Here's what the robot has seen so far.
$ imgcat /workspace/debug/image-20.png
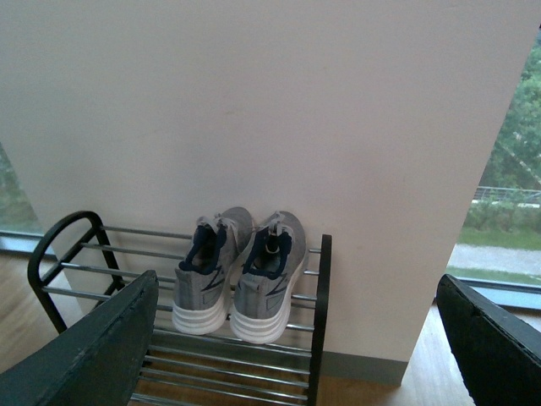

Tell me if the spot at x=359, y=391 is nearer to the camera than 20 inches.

Nope.

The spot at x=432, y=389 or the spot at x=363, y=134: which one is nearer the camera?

spot at x=363, y=134

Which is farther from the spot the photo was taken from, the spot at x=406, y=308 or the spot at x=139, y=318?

spot at x=406, y=308

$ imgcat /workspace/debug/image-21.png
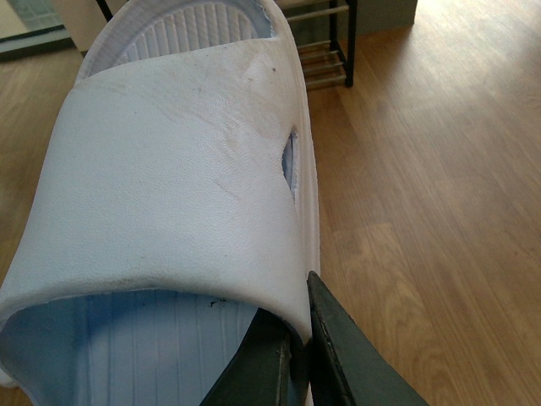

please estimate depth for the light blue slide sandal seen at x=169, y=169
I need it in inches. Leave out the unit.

3.0

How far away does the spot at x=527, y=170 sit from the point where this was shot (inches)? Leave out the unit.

24.9

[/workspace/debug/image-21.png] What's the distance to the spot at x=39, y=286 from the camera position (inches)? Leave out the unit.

2.6

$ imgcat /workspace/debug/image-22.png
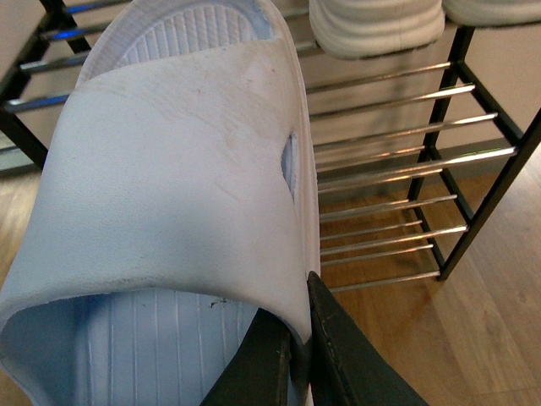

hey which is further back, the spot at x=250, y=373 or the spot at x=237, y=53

spot at x=237, y=53

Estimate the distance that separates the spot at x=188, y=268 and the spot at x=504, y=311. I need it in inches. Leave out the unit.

27.2

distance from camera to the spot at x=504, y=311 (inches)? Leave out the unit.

23.0

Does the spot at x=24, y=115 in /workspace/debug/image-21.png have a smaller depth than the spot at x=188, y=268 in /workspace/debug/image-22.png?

Nope.

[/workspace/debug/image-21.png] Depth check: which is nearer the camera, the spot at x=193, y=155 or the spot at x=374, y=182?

spot at x=193, y=155

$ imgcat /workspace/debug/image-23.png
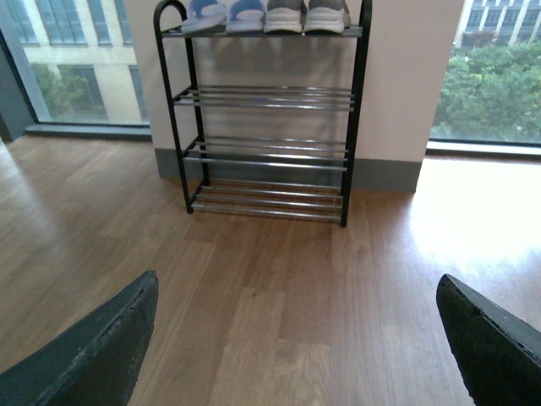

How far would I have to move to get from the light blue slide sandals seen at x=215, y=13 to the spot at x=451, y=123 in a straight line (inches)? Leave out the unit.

38.5

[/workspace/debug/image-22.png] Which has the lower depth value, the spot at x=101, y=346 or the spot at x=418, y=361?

spot at x=101, y=346

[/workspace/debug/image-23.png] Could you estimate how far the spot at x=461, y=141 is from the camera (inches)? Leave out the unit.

51.4

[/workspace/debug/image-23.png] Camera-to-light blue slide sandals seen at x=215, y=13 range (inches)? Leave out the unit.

29.7

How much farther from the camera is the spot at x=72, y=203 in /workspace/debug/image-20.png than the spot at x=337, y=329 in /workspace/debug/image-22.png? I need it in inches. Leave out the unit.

25.2

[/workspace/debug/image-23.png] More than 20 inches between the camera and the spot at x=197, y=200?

Yep.

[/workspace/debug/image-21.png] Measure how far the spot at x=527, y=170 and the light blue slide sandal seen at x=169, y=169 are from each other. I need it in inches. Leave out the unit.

29.8

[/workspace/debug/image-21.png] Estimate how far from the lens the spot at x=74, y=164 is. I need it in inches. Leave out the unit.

3.2

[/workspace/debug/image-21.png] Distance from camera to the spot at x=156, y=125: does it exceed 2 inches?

Yep.

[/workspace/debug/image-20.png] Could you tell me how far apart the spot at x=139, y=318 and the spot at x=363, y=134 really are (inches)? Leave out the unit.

19.6

